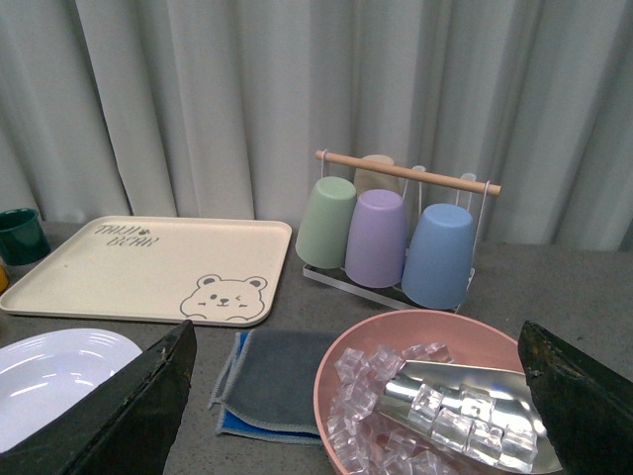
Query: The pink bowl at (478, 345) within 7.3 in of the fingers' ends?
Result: no
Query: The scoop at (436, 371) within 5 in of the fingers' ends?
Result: no
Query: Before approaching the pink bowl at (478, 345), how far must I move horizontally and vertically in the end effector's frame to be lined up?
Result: right 5.7 in, down 8.0 in
